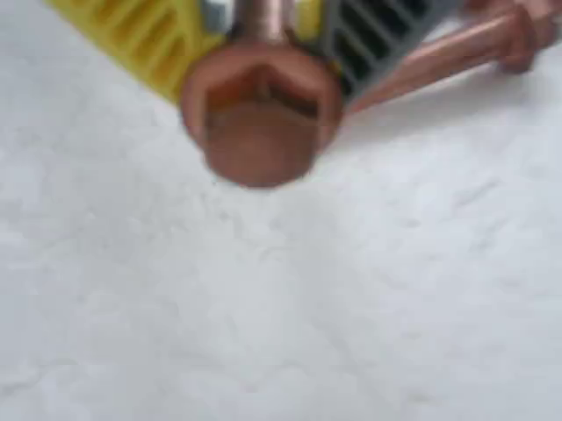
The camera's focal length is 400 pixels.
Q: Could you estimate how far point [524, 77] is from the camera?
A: about 162 millimeters
